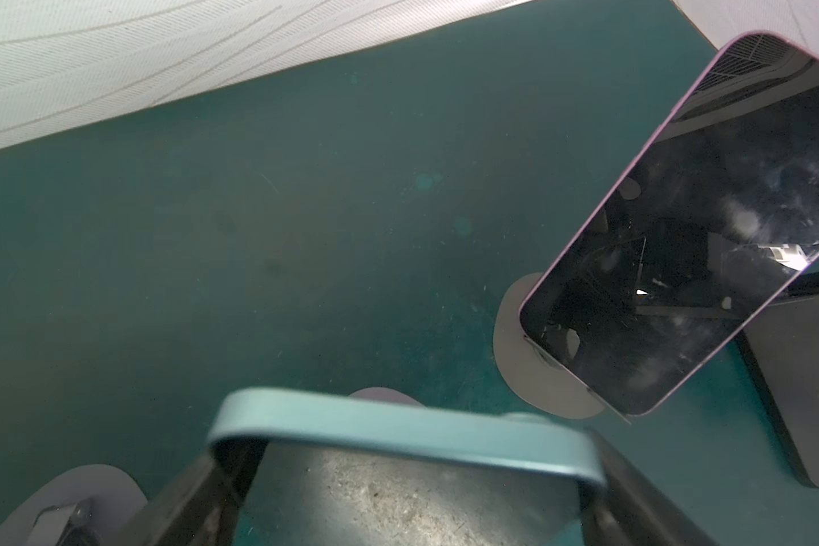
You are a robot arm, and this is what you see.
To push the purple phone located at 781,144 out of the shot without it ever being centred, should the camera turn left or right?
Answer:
Left
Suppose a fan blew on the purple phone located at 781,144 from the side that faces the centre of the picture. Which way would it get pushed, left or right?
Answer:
Right
